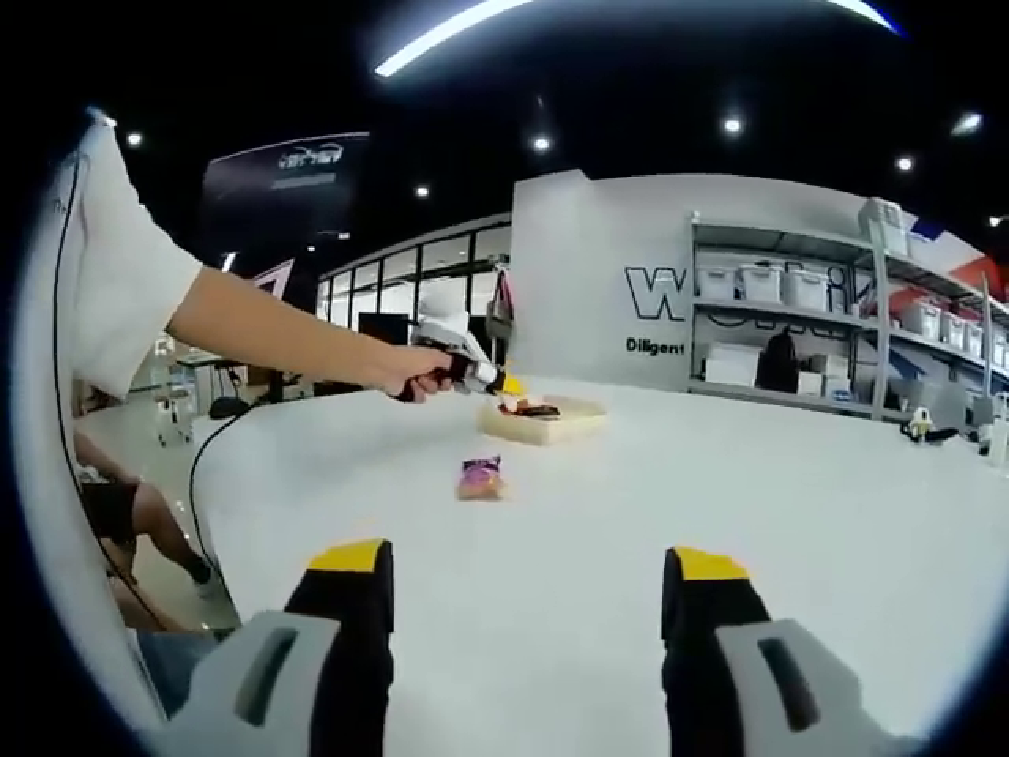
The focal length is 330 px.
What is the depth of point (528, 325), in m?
2.92
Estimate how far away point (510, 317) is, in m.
2.80
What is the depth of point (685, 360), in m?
2.44
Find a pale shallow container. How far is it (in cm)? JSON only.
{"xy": [498, 425], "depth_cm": 46.5}
